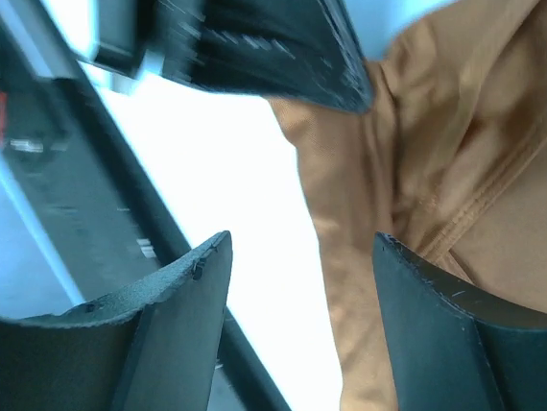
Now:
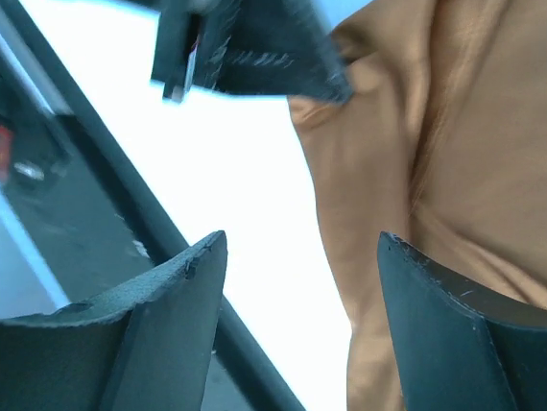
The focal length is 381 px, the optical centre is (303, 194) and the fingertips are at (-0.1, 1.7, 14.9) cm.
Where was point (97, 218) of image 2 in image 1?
[99, 204]
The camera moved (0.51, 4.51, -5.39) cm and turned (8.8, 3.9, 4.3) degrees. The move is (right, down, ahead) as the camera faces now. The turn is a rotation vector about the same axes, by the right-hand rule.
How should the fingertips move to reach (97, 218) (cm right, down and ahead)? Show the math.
In image 1: (99, 204)
Lens distortion: small
Without the rotation = (99, 204) rotated by (-8.8, -3.9, -4.3) degrees = (64, 282)
Disparity in y = 282 − 218 = 64 px
Pixels from centre = 282 − 194 = 88 px
Depth = (focal length × move down − pixels from centre × move ahead) ÷ disparity = (381 × 4.51 − 88 × (-5.39)) ÷ 64 = (1718.31 − (-474.32)) ÷ 64 = 2192.63 ÷ 64 = 34.3 cm
Right of the camera ≈ -18.8 cm
Down from the camera ≈ 2.2 cm
Offset = (right, down, depth) − fingertips = (-18.8, 2.2, 34.3) − (-0.1, 1.7, 14.9) = (-18.7, 0.5, 19.4) cm
Between the fingers? no
